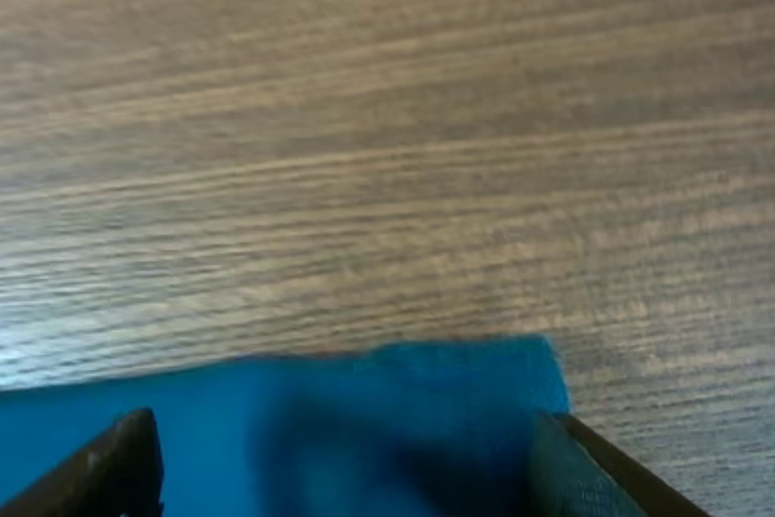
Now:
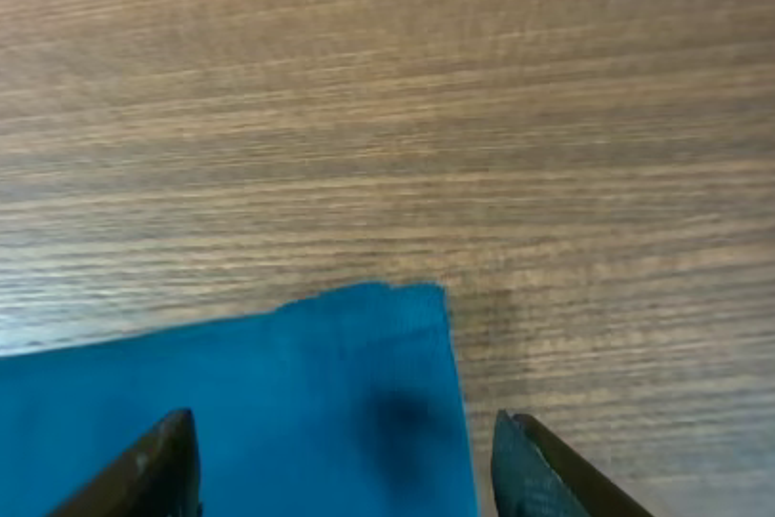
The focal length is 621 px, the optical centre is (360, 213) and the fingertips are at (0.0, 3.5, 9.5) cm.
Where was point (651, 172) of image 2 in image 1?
[649, 130]
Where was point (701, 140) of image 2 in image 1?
[702, 92]
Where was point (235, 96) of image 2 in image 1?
[198, 74]
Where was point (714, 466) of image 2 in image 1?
[733, 445]
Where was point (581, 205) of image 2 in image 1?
[574, 169]
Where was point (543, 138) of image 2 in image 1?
[530, 100]
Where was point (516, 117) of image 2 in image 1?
[500, 79]
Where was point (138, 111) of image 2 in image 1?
[96, 96]
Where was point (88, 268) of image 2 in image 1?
[50, 264]
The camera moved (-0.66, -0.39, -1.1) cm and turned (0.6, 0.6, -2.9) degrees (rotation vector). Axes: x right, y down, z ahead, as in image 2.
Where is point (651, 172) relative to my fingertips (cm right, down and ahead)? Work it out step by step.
Same point in image 1: (649, 130)
Lens distortion: small
With the camera's turn undone = (649, 130) rotated by (-0.6, -0.6, 2.9) degrees = (644, 151)
Parallax in y = 151 - 172 = -21 px
Pixels from centre = 151 - 213 = -62 px
Depth = (focal length * move down - pixels from centre * move ahead) / parallax = (621 * (-0.39) - (-62) * (-1.1)) / (-21) = (-242.19 - 68.2) / (-21) = -310.39 / (-21) = 14.8 cm
Right of the camera = (x - centre x) * depth / focal length = (651 - 360) * 14.8 / 621 = 6.9 cm
Down from the camera = (y - centre y) * depth / focal length = (172 - 213) * 14.8 / 621 = -1.0 cm
From the fingertips = (right, down, depth) - fingertips = (6.9, -1.0, 14.8) - (0.0, 3.5, 9.5) = (6.9, -4.5, 5.3) cm
If I closed now, would that point be between the fingertips? no
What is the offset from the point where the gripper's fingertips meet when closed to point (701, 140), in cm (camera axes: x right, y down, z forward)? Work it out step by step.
Same point in image 1: (702, 92)
Lens distortion: small
With the camera's turn undone = (702, 92) rotated by (-0.6, -0.6, 2.9) degrees = (698, 117)
Parallax in y = 117 - 140 = -23 px
Pixels from centre = 117 - 213 = -96 px
Depth = (focal length * move down - pixels from centre * move ahead) / parallax = (621 * (-0.39) - (-96) * (-1.1)) / (-23) = (-242.19 - 105.6) / (-23) = -347.79 / (-23) = 15.1 cm
Right of the camera = (x - centre x) * depth / focal length = (701 - 360) * 15.1 / 621 = 8.3 cm
Down from the camera = (y - centre y) * depth / focal length = (140 - 213) * 15.1 / 621 = -1.8 cm
From the fingertips = (right, down, depth) - fingertips = (8.3, -1.8, 15.1) - (0.0, 3.5, 9.5) = (8.3, -5.3, 5.6) cm
If I closed now, would that point be between the fingertips? no
